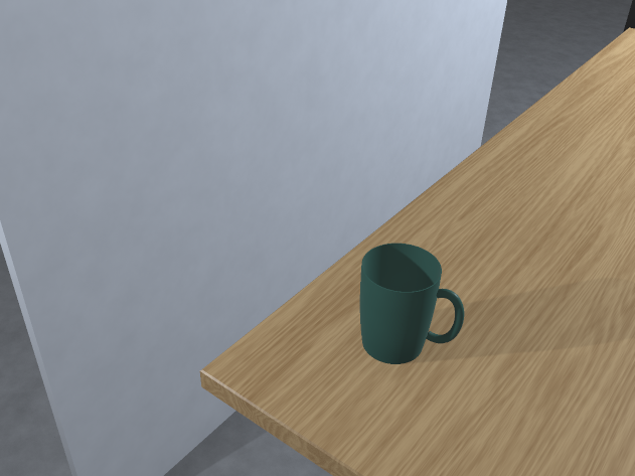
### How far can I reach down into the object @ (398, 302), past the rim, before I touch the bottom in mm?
105 mm.

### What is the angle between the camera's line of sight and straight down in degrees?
54 deg.

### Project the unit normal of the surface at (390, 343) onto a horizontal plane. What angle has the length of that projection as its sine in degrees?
84 deg.

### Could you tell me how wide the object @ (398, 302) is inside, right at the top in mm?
84 mm.

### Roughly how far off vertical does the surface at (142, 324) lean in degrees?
0 deg.

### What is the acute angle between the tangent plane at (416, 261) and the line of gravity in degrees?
1 deg.

